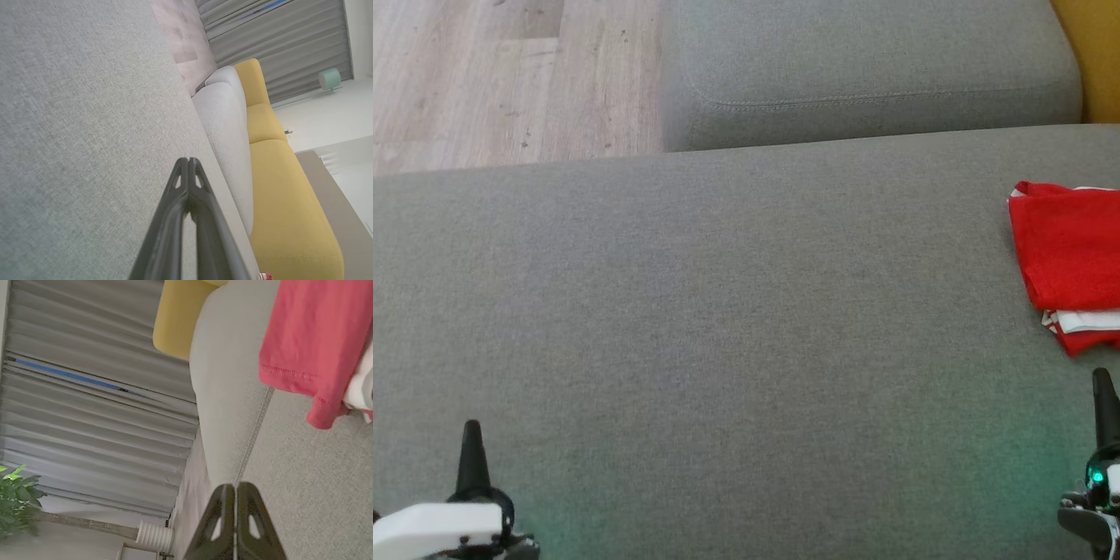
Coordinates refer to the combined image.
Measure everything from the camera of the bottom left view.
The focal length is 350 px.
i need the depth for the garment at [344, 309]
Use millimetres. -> The garment at [344, 309] appears at a camera distance of 185 millimetres.
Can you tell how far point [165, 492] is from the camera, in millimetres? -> Seen from the camera, point [165, 492] lies at a depth of 4175 millimetres.
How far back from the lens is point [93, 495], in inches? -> Along the camera's viewing axis, point [93, 495] is 165.4 inches out.
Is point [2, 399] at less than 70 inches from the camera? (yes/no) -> no
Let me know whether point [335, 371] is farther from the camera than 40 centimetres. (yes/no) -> no
